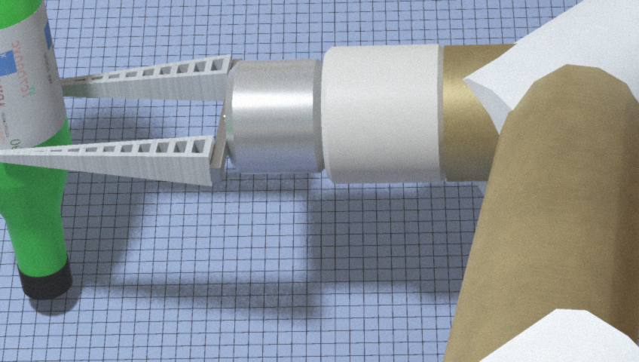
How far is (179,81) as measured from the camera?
0.986 metres

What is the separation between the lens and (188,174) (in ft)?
3.039

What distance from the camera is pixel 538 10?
1167mm

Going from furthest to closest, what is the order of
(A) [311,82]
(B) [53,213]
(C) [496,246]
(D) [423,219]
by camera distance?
(D) [423,219] > (B) [53,213] > (A) [311,82] > (C) [496,246]

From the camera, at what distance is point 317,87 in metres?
0.931

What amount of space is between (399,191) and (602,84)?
235 millimetres

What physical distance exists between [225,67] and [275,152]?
76mm

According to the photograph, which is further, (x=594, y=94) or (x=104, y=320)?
(x=104, y=320)

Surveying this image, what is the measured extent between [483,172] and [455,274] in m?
0.136

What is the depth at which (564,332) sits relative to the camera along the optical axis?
1.936 feet

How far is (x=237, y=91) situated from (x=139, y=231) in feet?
0.585

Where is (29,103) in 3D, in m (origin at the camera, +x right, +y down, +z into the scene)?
(-0.154, -0.041, 0.938)

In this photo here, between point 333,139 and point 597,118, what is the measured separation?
0.151 meters

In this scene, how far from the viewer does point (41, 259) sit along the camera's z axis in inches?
39.89

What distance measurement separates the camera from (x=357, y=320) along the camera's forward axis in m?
1.035

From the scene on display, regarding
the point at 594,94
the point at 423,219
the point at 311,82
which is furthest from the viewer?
the point at 423,219

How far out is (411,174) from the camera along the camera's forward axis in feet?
3.062

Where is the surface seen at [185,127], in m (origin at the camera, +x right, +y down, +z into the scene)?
(-0.085, -0.034, 1.123)

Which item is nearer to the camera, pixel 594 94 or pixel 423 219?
pixel 594 94

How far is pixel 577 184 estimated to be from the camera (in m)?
0.760

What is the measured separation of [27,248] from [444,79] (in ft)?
0.870

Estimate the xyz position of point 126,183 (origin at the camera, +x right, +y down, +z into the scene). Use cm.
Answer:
(-12.0, 0.2, 109.9)
